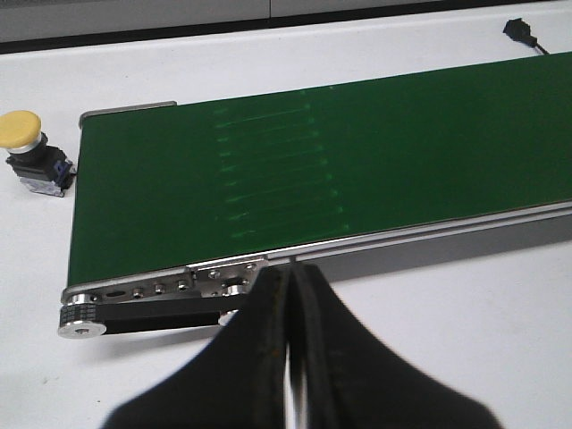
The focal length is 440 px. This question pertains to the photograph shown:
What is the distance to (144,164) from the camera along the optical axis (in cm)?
33.7

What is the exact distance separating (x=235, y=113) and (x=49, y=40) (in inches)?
11.95

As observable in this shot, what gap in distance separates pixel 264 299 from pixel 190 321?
0.741 feet

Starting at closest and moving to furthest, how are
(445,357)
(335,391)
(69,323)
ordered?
(335,391)
(69,323)
(445,357)

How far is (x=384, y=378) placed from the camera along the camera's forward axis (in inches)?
2.62

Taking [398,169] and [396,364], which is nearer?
[396,364]

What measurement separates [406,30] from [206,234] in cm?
38.7

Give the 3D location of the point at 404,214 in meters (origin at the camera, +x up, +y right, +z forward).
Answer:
(-0.014, 0.083, 0.311)

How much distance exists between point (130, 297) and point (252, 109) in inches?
6.95

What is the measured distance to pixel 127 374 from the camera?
0.317 metres

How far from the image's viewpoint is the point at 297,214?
1.020 feet

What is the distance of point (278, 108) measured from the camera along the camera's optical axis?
14.53 inches

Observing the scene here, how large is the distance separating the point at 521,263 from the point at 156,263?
0.291m

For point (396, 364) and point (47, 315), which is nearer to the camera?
point (396, 364)

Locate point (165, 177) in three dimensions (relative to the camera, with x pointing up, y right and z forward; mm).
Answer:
(13, -91, 330)

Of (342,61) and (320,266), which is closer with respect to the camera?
(320,266)

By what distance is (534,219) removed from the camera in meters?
0.325

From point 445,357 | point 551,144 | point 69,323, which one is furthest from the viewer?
point 551,144

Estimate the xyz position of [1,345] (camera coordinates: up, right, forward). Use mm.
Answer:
(-112, -212, 328)

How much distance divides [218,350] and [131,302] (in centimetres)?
22.7

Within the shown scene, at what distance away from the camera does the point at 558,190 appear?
323mm

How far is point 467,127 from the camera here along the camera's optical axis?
35.7cm

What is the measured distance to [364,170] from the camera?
33.3 centimetres
